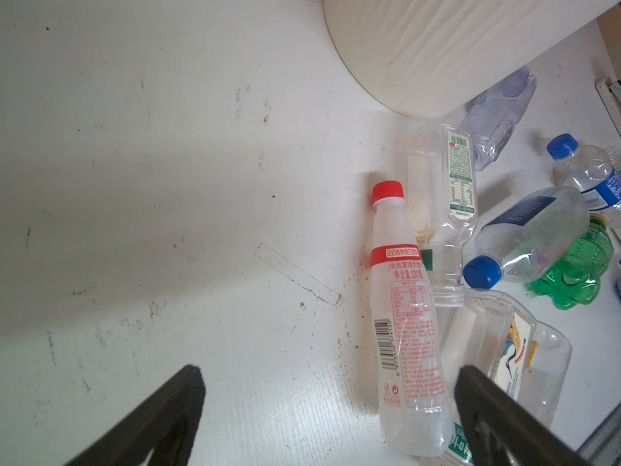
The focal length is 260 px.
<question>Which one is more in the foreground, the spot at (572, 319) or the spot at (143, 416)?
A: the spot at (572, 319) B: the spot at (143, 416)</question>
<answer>B</answer>
